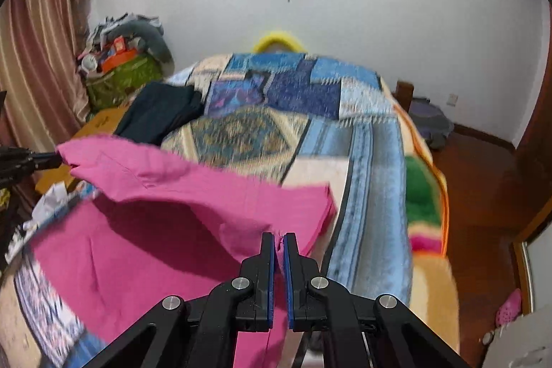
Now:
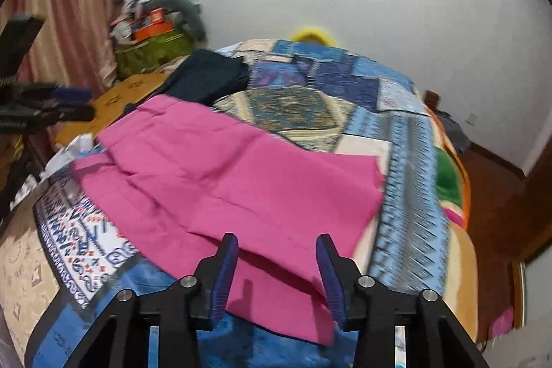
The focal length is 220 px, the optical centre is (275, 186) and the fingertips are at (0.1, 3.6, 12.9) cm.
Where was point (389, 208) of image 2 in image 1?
[342, 250]
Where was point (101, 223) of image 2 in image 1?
[58, 300]
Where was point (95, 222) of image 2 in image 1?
[54, 298]
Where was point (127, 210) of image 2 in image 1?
[75, 288]
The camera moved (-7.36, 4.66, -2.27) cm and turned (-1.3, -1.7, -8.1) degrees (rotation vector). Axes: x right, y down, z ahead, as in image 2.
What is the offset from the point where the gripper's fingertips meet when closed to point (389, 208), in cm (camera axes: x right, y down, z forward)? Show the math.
In image 1: (342, 250)
Lens distortion: too large to triangulate
Depth ≈ 23.1 cm
Right of the camera ≈ 13.3 cm
Down from the camera ≈ 2.6 cm
From the fingertips = (right, down, depth) − fingertips = (13.3, 2.6, 23.1) − (0.1, 3.6, 12.9) = (13.2, -1.0, 10.2) cm
Is that point where the fingertips would close? no
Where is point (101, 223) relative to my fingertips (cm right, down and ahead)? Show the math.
In image 1: (58, 300)
Lens distortion: too large to triangulate
Depth ≈ 14.1 cm
Right of the camera ≈ -14.6 cm
Down from the camera ≈ 3.2 cm
From the fingertips = (right, down, depth) − fingertips = (-14.6, 3.2, 14.1) − (0.1, 3.6, 12.9) = (-14.7, -0.4, 1.2) cm
Is that point where the fingertips would close? no
